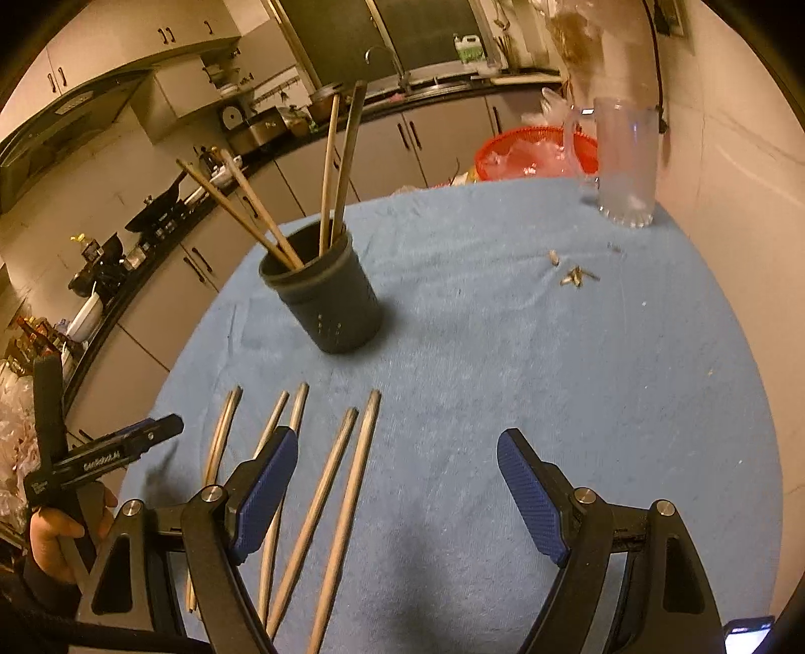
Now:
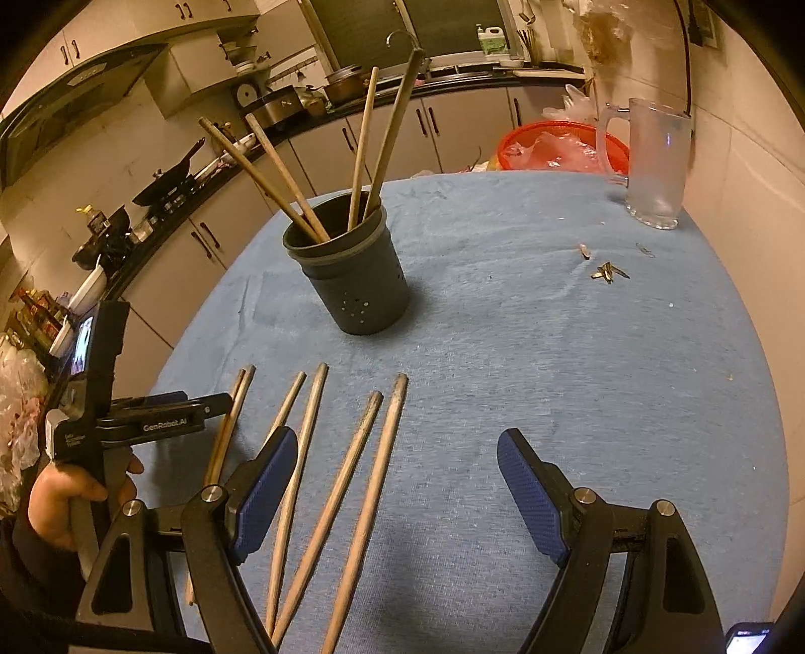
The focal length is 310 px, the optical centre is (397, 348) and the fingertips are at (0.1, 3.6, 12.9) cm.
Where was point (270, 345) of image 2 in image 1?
[256, 367]
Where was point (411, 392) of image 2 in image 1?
[384, 406]
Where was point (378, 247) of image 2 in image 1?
[347, 270]
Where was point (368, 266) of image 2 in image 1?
[338, 289]
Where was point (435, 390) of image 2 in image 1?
[406, 403]
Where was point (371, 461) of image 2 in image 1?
[348, 473]
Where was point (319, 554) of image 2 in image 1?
[302, 561]
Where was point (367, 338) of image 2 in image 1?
[343, 357]
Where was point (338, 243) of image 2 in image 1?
[309, 269]
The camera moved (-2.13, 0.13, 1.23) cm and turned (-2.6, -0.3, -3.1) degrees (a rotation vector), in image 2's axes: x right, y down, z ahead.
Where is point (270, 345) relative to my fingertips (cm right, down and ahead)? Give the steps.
Same point in image 1: (256, 367)
Lens distortion: too large to triangulate
Depth ≈ 30.0 cm
Right of the camera ≈ -13.0 cm
Down from the camera ≈ -0.2 cm
Offset = (right, down, depth) - fingertips = (-13.0, -0.2, 30.0) - (0.1, 3.6, 12.9) = (-13.1, -3.8, 17.1) cm
Between the fingers? no
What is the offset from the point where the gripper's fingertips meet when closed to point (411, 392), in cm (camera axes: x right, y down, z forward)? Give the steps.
Same point in image 1: (384, 406)
Lens distortion: small
Without the rotation = (384, 406) rotated by (2.6, 0.3, 3.1) degrees = (383, 391)
Shift in x = 383 - 411 = -28 px
Pixels from centre = 383 - 397 = -14 px
Depth = (focal length · move right - pixels from centre · move ahead) / shift = (310 · (-2.13) - (-14) · 1.23) / (-28) = (-660.3 - (-17.22)) / (-28) = -643.08 / (-28) = 23.0 cm
Right of the camera = (x - centre x) · depth / focal length = (411 - 397) · 23.0 / 310 = 1.0 cm
Down from the camera = (y - centre y) · depth / focal length = (392 - 348) · 23.0 / 310 = 3.3 cm
Offset = (right, down, depth) - fingertips = (1.0, 3.3, 23.0) - (0.1, 3.6, 12.9) = (0.9, -0.3, 10.1) cm
Between the fingers? no
